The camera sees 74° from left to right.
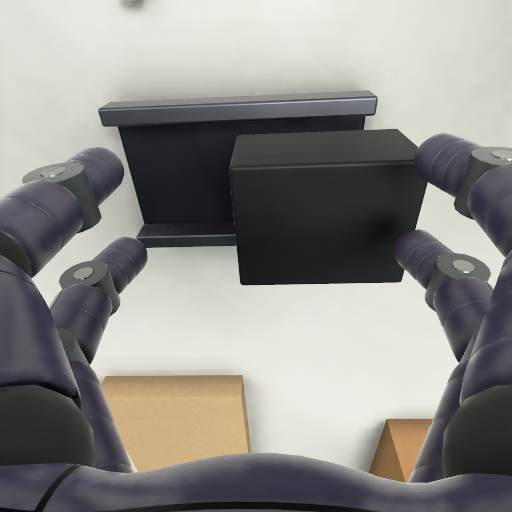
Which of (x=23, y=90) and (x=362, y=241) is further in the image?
(x=23, y=90)

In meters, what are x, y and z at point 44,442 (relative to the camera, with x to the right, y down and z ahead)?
(-0.027, 0.023, 0.042)

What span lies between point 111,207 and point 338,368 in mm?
318

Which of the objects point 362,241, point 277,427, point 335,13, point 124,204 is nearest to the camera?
point 362,241

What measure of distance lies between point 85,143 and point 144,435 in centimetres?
39.6

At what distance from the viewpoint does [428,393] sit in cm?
44.5

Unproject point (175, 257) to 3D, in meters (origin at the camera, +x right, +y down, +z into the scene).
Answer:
(-0.078, 0.001, 0.326)

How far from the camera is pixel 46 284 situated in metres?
0.350

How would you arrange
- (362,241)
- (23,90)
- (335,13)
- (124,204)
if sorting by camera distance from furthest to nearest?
(124,204) > (23,90) > (335,13) > (362,241)

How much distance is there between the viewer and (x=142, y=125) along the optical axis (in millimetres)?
225

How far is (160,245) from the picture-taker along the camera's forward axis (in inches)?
10.99

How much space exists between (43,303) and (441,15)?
26.6 centimetres

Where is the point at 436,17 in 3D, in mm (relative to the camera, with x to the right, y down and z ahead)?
(113, -149, 211)

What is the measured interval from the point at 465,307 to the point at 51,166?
0.500 feet

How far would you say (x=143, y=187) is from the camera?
0.896 feet

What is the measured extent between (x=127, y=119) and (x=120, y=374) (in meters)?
0.339

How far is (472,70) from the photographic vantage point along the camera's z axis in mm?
228

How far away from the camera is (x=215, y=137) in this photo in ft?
0.814

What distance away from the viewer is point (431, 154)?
0.126m

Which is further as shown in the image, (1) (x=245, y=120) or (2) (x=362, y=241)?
(1) (x=245, y=120)

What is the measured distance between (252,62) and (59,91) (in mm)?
140

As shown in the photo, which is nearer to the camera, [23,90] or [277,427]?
[23,90]

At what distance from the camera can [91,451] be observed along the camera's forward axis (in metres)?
0.049
